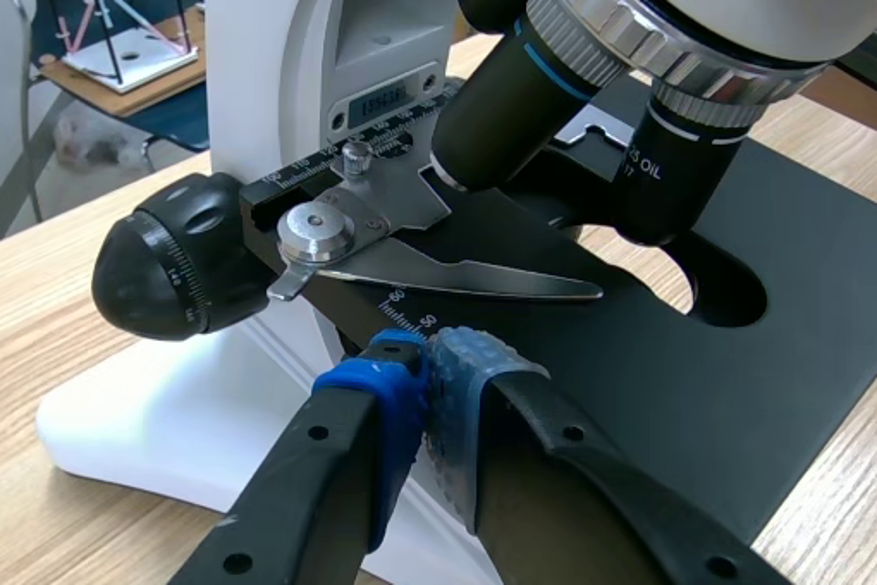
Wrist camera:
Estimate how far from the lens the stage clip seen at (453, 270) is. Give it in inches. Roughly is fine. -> It's 6 in away.
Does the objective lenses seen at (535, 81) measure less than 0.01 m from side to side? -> no
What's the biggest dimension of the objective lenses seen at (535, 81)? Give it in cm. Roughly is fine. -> That's around 4 cm.
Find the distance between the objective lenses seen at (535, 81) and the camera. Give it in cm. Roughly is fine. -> Estimated at 13 cm.
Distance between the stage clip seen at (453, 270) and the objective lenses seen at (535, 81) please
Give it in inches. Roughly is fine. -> roughly 2 in
